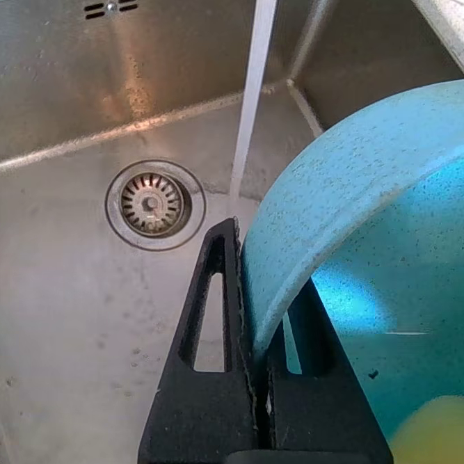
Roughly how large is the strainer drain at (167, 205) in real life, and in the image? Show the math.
True size: about 11.6 cm
Edges: (106, 205), (204, 205)
Size in pixels = 204 - 106 = 98 px
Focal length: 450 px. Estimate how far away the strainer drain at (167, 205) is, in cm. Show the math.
Depth = focal length * true size / size in pixels = 450 * 11.6 / 98 = 53.3 cm
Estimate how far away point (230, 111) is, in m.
0.582
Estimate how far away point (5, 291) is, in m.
0.488
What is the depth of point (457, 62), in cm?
37.8
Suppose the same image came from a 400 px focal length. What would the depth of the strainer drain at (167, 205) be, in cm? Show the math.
Depth = focal length * true size / size in pixels = 400 * 11.6 / 98 = 47.3 cm
